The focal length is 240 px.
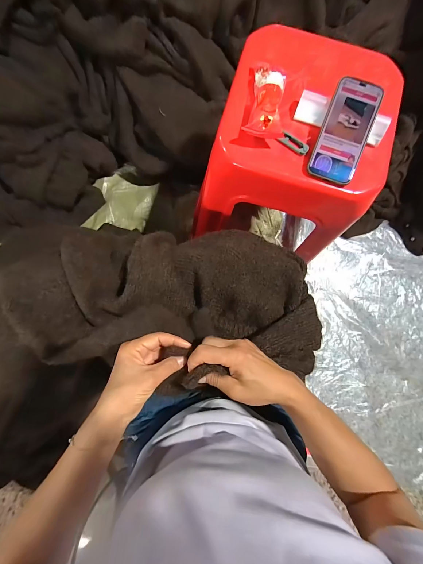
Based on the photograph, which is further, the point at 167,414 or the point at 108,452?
the point at 167,414

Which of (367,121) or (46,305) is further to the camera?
(46,305)

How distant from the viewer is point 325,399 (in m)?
0.843

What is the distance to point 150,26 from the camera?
0.679 m

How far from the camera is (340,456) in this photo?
0.305m

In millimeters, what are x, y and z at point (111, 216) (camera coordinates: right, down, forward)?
(-370, -242, 898)

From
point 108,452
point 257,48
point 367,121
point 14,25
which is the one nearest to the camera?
point 108,452

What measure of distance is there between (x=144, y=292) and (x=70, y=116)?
2.249 feet

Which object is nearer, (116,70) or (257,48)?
(257,48)

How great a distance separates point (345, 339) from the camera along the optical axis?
870mm

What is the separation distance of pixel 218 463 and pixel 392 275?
97.0cm

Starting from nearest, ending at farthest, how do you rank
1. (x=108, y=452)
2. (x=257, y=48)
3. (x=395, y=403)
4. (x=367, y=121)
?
(x=108, y=452), (x=367, y=121), (x=257, y=48), (x=395, y=403)

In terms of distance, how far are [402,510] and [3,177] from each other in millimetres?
1166

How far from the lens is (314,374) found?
33.67 inches

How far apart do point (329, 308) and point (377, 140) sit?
1.918 feet

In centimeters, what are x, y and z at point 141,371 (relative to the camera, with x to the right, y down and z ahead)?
(-8.5, 10.9, 29.5)

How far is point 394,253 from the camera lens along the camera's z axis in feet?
3.045

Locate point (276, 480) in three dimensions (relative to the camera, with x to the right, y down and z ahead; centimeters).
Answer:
(7.0, 21.2, 26.0)

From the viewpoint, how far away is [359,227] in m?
0.908

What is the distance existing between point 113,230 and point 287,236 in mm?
640

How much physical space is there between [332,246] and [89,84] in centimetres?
96.4

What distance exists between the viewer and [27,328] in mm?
415

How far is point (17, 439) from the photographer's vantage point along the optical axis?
1.531 ft
